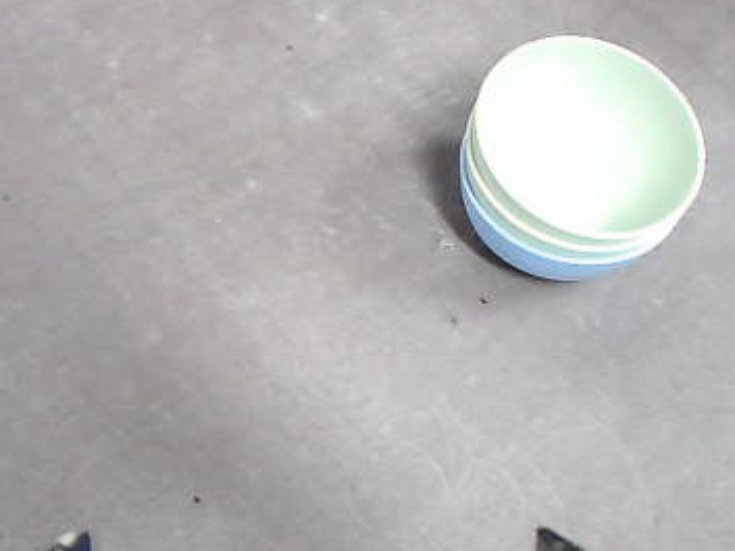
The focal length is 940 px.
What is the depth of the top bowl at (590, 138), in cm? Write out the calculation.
Real size ~ 14.1 cm
Opposite edges: (479, 91), (697, 185)
Size in pixels = sqrt((697 - 479)**2 + (185 - 91)**2) = 237 px
Distance from the camera = focal length * real size / size in pixels = 940 * 14.1 / 237 = 55.9 cm
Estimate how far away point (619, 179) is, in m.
0.609
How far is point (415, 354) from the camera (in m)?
0.575
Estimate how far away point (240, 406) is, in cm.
55.3
